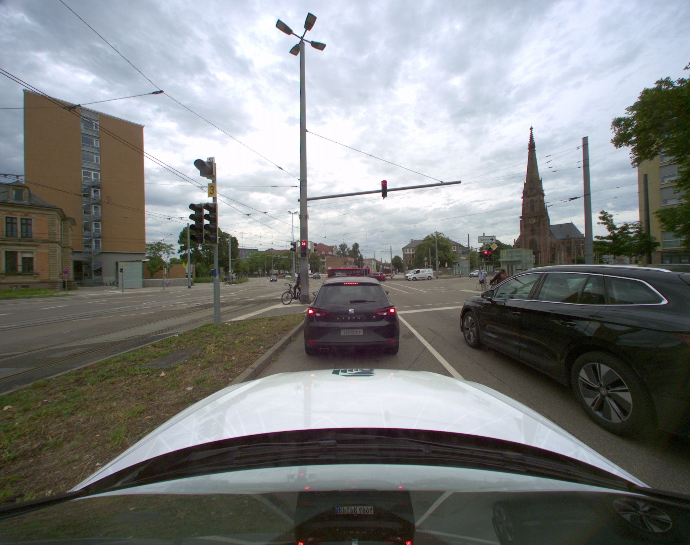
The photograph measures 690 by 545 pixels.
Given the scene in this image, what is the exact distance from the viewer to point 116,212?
5859cm

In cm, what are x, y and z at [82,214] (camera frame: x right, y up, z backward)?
(-5686, 1196, -5493)

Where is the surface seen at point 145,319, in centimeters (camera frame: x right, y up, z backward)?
(-786, -182, -991)

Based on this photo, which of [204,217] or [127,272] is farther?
[127,272]

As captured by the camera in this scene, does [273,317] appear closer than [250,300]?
Yes

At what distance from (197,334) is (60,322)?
8.25 meters

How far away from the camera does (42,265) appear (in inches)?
1293

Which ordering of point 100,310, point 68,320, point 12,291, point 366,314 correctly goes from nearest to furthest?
point 366,314 < point 68,320 < point 100,310 < point 12,291

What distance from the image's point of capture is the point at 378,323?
14.2 feet

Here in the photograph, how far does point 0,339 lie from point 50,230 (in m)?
39.6

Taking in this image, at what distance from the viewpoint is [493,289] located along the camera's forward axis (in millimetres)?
4663

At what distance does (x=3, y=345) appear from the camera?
6.40 m

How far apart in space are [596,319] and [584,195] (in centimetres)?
2083

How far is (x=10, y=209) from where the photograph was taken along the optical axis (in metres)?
31.2

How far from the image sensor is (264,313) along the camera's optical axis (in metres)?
10.5

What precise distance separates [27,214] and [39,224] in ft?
4.89

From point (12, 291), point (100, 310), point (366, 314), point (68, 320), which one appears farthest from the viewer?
point (12, 291)

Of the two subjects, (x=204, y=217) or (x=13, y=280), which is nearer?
(x=204, y=217)

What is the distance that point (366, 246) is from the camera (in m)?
38.6

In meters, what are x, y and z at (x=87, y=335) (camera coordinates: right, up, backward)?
(-7.42, -1.79, -7.30)

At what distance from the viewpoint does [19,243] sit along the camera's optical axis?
31.6 metres

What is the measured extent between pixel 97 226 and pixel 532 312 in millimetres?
78855

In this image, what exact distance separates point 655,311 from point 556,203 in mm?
21629
